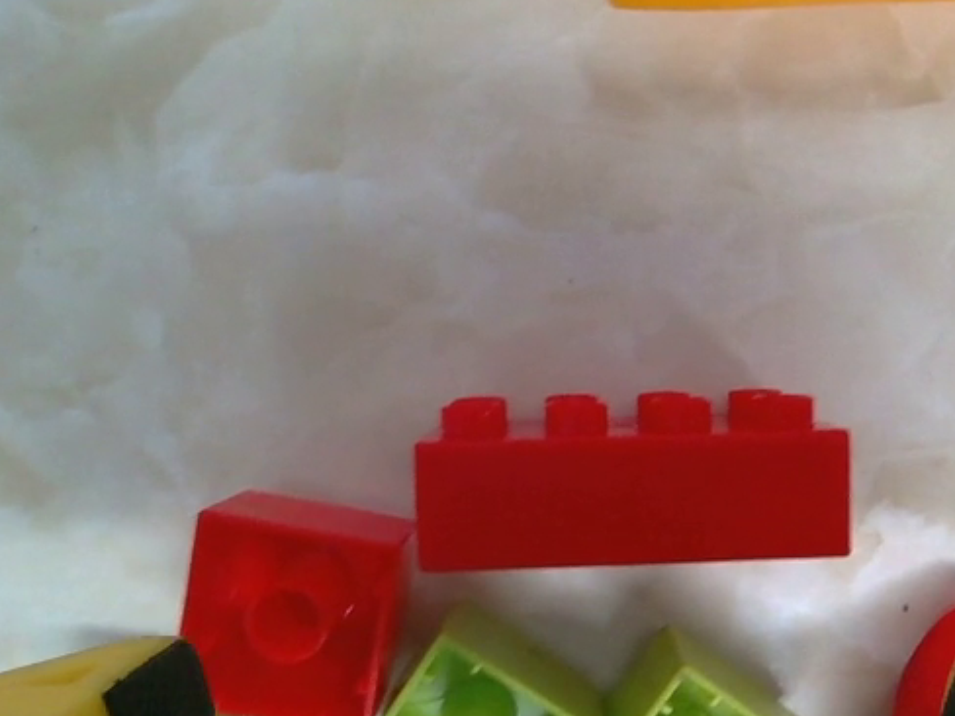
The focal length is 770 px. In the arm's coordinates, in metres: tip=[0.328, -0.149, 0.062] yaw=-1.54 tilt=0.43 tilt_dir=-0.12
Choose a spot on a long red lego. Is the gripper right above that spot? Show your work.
Long red lego: pixel (633, 492)
Where the gripper would land: (554, 574)
Gap right in the image ≈ 0.010 m
Gap up in the image ≈ 0.020 m
Image right, in the arm's axes = (cos(yaw), sin(yaw)) = (cos(-1.54), sin(-1.54)) = (0.031, -1.000)
Image up, in the arm's axes = (-sin(yaw), cos(yaw)) = (1.000, 0.031)
Move = gap right · image right + gap up · image up = 0.010 · (0.031, -1.000) + 0.020 · (1.000, 0.031) = (0.020, -0.009) m
New position = tip + move = (0.328, -0.149) + (0.020, -0.009) = (0.348, -0.158) m
Length of the move = √(0.020² + (-0.009)²) = 0.022 m
Lined up (within 0.02 m)? 0.022 ≥ 0.02, so no
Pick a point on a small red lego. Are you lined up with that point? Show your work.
Small red lego: pixel (296, 611)
Where the gripper would land: (554, 574)
Gap right in the image ≈ -0.042 m
Gap up in the image ≈ -0.001 m
Image right, in the arm's axes = (cos(yaw), sin(yaw)) = (cos(-1.54), sin(-1.54)) = (0.031, -1.000)
Image up, in the arm's axes = (-sin(yaw), cos(yaw)) = (1.000, 0.031)
Move = gap right · image right + gap up · image up = -0.042 · (0.031, -1.000) + (-0.001) · (1.000, 0.031) = (-0.002, 0.042) m
New position = tip + move = (0.328, -0.149) + (-0.002, 0.042) = (0.326, -0.107) m
Length of the move = √((-0.002)² + 0.042²) = 0.042 m
Lined up (within 0.02 m)? 0.042 ≥ 0.02, so no
